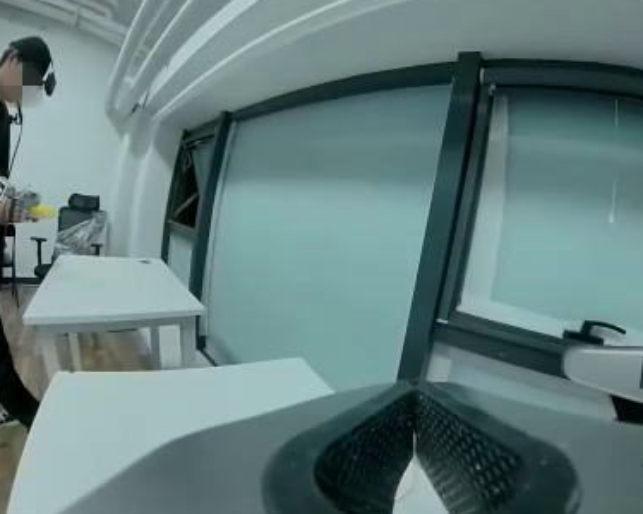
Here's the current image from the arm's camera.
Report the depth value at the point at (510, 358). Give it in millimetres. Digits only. 550
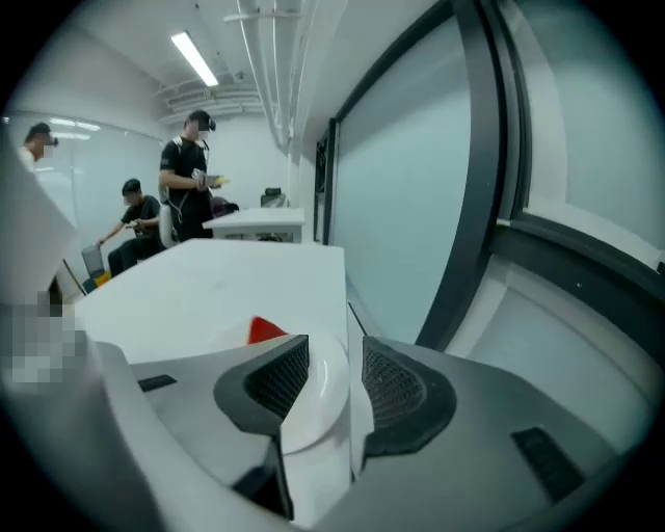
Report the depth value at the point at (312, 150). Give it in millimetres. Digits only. 2162
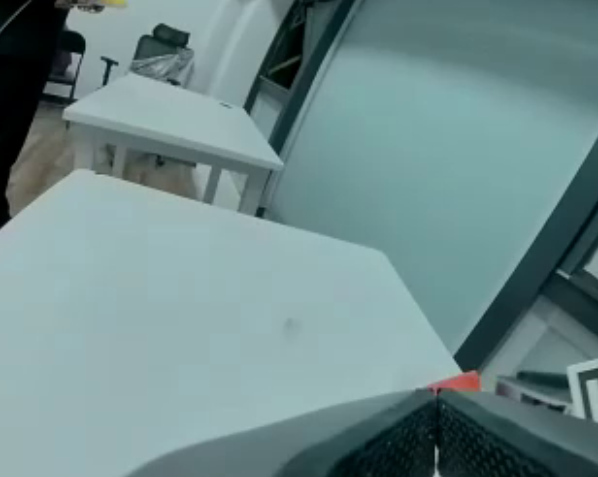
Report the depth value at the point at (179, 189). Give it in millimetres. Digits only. 2353
